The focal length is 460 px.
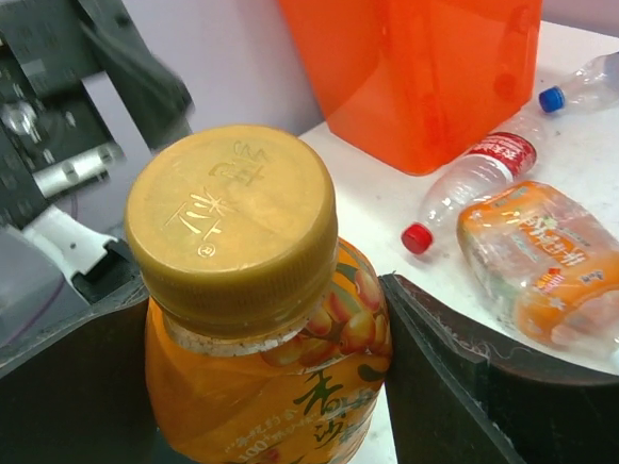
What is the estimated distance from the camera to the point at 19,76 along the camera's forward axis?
8.92 inches

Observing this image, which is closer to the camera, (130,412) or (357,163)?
(130,412)

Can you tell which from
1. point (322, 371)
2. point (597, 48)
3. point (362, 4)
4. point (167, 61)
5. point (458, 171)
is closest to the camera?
point (322, 371)

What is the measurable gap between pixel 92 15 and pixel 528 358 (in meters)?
0.23

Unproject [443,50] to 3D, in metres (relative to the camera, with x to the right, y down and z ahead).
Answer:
(0.148, -0.201, 0.514)

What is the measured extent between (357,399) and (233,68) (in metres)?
0.68

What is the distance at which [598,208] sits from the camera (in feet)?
1.68

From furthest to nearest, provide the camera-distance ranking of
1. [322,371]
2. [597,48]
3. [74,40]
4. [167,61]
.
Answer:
[597,48] > [167,61] > [74,40] > [322,371]

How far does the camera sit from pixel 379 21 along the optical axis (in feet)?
1.53

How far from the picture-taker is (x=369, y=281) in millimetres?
112

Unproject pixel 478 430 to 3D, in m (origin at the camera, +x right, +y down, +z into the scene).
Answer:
(0.026, 0.030, 0.072)

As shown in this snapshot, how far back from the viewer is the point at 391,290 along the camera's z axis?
12.5 centimetres

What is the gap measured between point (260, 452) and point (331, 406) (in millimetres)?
20

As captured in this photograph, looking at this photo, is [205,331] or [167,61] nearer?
[205,331]

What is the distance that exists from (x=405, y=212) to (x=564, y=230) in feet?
0.66

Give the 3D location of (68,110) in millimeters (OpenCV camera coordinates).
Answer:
(-129, -65, 239)

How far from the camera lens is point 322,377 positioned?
0.10 m

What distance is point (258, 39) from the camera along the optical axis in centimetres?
70.1

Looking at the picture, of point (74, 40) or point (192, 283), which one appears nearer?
point (192, 283)

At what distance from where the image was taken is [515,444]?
6.2cm

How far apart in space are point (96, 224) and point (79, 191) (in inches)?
21.45

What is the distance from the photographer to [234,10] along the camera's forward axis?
2.162ft

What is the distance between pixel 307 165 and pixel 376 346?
0.163 ft
